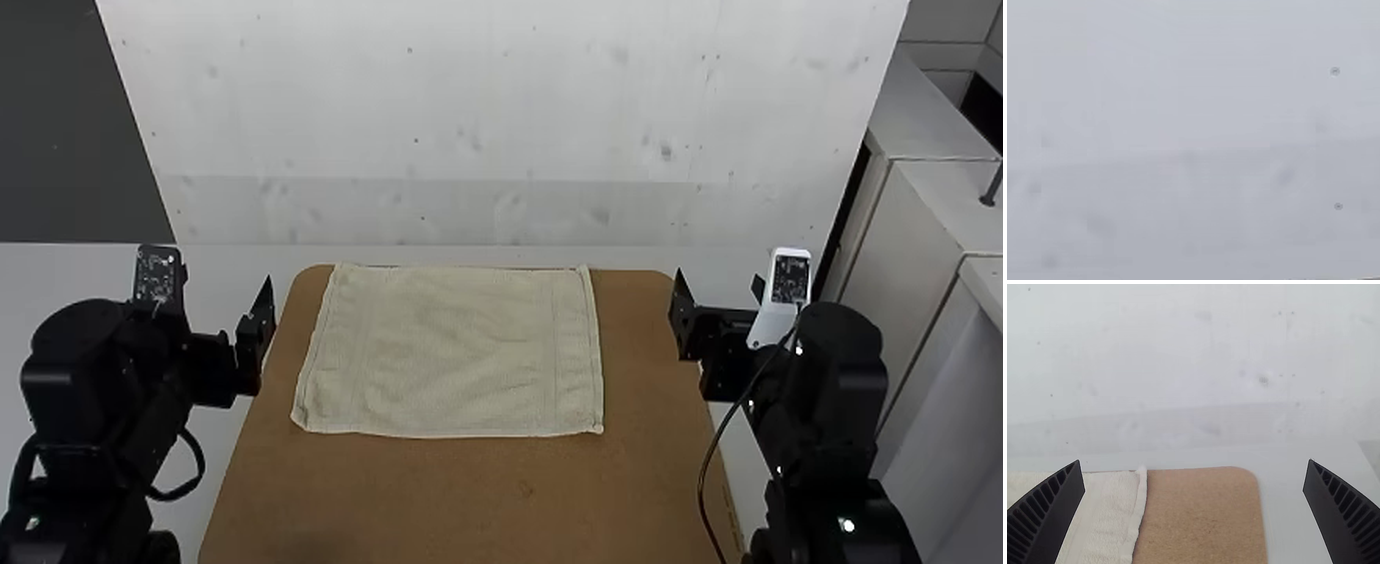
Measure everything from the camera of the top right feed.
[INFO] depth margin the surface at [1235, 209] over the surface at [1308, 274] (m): 0.337
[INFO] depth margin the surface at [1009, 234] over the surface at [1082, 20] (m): 0.108
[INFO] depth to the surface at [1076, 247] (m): 0.825
